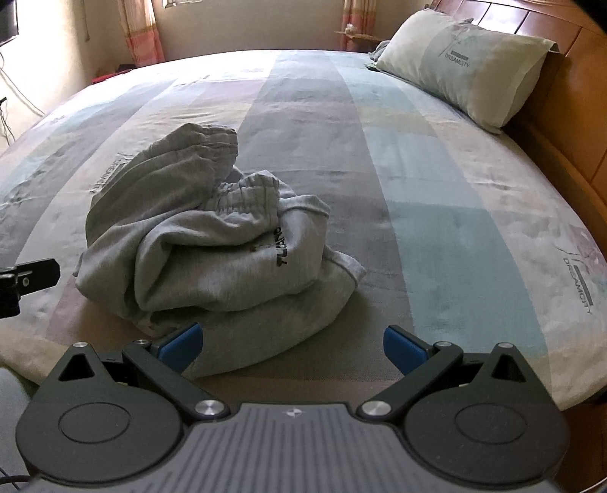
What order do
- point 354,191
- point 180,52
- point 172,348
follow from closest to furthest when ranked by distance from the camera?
point 172,348, point 354,191, point 180,52

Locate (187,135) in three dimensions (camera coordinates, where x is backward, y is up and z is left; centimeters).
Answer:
(-21.6, 11.0, 9.8)

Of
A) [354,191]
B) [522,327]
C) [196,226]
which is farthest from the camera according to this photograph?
[354,191]

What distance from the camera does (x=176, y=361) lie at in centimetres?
9.7

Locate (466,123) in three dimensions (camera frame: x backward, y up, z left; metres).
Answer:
(-0.571, 0.355, -0.432)

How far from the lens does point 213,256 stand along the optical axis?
0.644 ft

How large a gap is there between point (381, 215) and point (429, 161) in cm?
19.3

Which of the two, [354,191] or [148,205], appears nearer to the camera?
[148,205]

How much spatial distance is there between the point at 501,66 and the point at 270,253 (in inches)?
29.83

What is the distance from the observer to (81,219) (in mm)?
339

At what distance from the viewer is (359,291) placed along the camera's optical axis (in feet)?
0.90

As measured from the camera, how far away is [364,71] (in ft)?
2.80

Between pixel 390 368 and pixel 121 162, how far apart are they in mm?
549

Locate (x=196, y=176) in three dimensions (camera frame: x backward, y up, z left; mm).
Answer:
(-211, 68, 83)

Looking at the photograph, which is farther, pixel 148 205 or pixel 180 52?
pixel 180 52

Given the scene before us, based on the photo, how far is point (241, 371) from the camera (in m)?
0.22

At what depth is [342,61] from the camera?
986 mm

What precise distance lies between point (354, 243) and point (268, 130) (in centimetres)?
30.7

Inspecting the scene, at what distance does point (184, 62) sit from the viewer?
1083 millimetres

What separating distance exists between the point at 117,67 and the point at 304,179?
9.443 feet

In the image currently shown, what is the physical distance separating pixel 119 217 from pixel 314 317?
0.629 ft

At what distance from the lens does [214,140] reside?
8.97 inches

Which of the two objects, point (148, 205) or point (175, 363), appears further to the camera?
point (148, 205)
